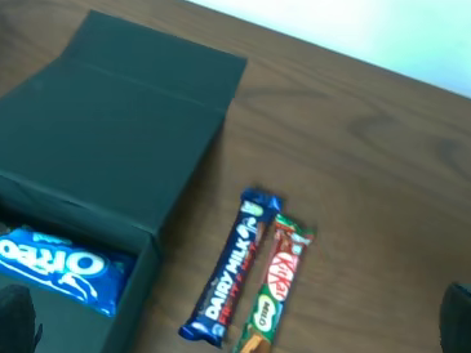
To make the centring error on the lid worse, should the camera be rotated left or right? right
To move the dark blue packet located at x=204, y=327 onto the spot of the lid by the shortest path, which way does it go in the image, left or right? left
